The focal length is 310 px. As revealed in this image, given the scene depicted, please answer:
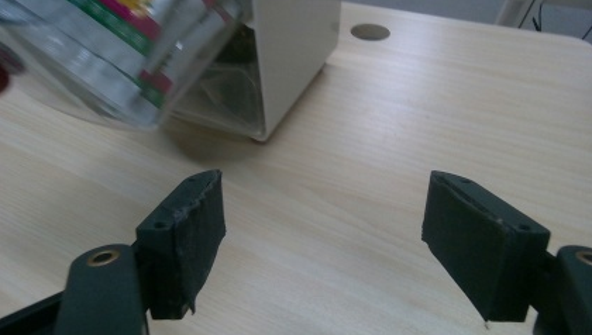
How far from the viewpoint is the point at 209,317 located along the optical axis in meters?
0.166

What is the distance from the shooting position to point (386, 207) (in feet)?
0.690

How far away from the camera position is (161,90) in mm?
133

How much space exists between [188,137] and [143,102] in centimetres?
13.4

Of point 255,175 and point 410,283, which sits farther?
point 255,175

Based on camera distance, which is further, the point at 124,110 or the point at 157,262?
the point at 124,110

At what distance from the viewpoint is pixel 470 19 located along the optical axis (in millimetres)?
1668

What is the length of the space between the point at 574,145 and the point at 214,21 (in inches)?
11.36

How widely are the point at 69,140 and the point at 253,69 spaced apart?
18.6 centimetres

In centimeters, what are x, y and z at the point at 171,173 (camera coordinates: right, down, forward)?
(-9.5, 0.5, 23.2)

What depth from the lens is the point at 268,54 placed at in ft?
0.613

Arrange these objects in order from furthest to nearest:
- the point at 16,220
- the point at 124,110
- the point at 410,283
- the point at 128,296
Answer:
the point at 16,220
the point at 410,283
the point at 124,110
the point at 128,296

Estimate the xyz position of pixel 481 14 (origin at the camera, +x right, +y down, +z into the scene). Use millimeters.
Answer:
(1035, -855, 1698)

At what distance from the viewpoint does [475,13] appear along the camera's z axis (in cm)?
170.9

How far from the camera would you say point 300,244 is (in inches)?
7.62

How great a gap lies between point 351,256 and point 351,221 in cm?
2.5

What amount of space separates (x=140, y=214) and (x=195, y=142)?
7.3cm

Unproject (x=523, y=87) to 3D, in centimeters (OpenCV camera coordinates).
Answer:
(22.5, -7.9, 30.0)

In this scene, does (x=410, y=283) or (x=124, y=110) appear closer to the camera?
(x=124, y=110)

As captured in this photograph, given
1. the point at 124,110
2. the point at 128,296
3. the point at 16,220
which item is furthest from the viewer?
the point at 16,220

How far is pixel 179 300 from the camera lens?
70mm

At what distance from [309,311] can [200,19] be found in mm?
158

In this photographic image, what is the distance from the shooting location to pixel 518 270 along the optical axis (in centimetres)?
6.7
